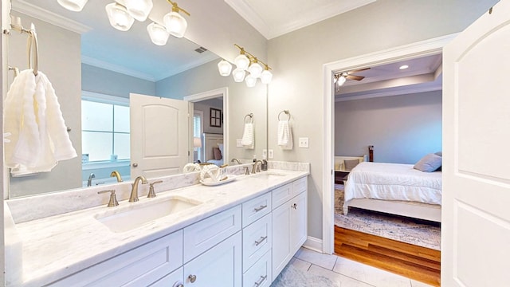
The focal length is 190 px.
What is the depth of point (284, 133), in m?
2.262
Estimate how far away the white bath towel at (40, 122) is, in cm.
68.9
